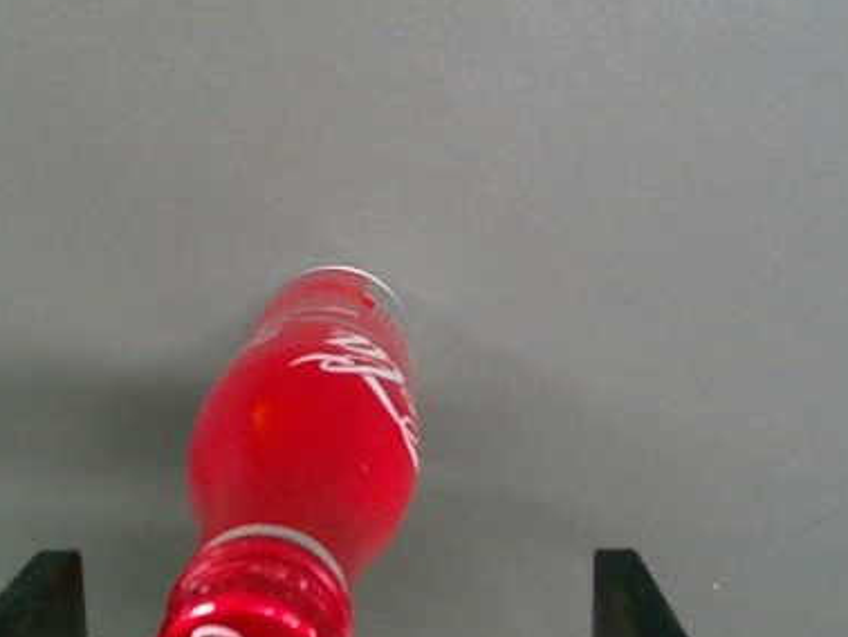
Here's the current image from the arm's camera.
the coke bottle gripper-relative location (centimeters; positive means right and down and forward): [-0.5, -2.0, 1.4]
